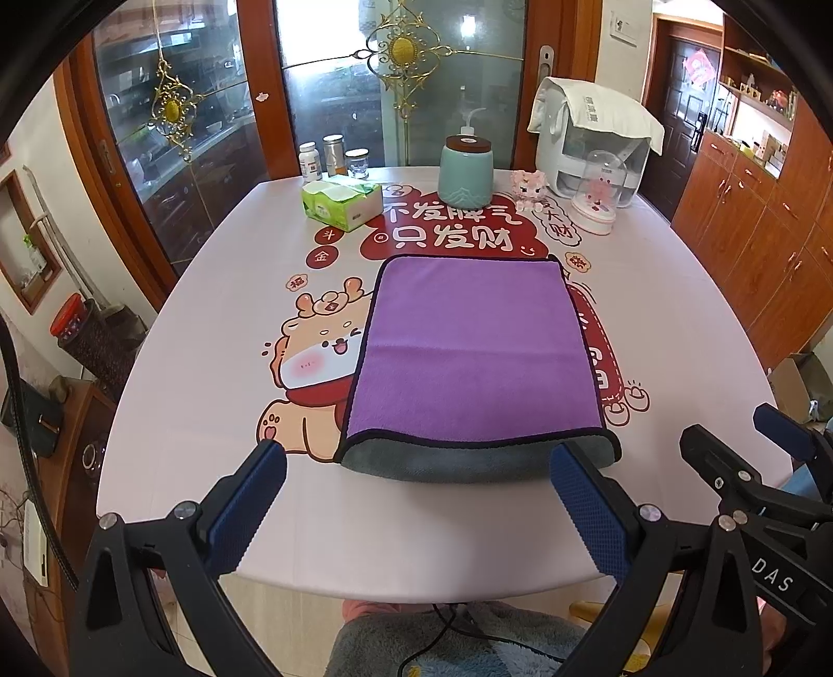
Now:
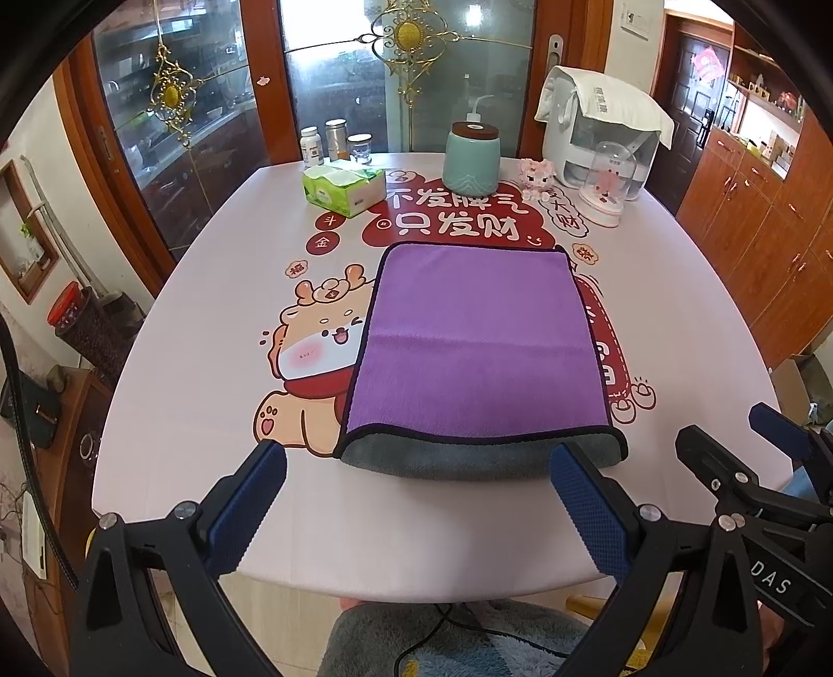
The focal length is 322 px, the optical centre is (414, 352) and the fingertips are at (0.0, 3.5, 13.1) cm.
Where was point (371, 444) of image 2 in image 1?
[370, 449]
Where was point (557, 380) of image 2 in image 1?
[550, 386]
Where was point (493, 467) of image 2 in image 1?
[488, 470]
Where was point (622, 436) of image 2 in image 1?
[615, 438]
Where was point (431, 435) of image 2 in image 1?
[428, 440]
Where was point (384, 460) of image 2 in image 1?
[383, 464]
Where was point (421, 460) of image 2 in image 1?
[419, 464]
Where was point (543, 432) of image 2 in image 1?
[537, 435]
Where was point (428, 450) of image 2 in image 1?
[426, 454]
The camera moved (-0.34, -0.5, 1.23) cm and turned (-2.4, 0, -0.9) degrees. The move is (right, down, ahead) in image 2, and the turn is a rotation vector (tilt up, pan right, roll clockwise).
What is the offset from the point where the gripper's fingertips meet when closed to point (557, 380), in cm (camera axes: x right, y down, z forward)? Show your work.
Same point in image 1: (550, 386)
Lens distortion: small
With the camera's turn undone = (550, 386) rotated by (2.4, 0, 0.9) degrees = (549, 375)
Parallax in x = 549 - 557 = -8 px, too small to triangulate
Estimated depth ≈ 34.0 cm
Right of the camera ≈ 16.3 cm
Down from the camera ≈ 3.2 cm
Offset = (right, down, depth) - fingertips = (16.3, 3.2, 34.0) - (0.0, 3.5, 13.1) = (16.3, -0.3, 20.9) cm
Between the fingers? no
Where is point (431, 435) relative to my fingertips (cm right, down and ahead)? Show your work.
Same point in image 1: (428, 440)
Lens distortion: small
With the camera's turn undone = (428, 440) rotated by (2.4, 0, 0.9) degrees = (427, 426)
Parallax in y = 426 - 435 = -9 px, too small to triangulate
Estimated depth ≈ 30.0 cm
Right of the camera ≈ 1.6 cm
Down from the camera ≈ 7.9 cm
Offset = (right, down, depth) - fingertips = (1.6, 7.9, 30.0) - (0.0, 3.5, 13.1) = (1.6, 4.4, 16.9) cm
Between the fingers? no
